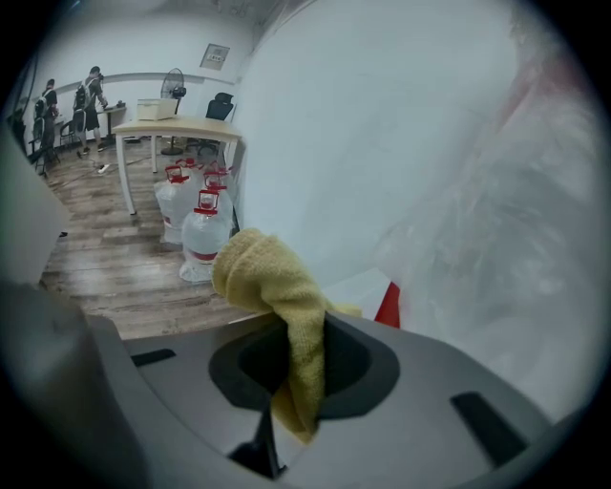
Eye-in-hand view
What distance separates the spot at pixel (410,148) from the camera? 0.207 m.
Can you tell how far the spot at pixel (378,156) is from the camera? 0.258 m.
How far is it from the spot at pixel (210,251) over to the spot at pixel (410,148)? 0.903 m.
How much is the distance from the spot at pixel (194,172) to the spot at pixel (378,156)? 1.119 m.
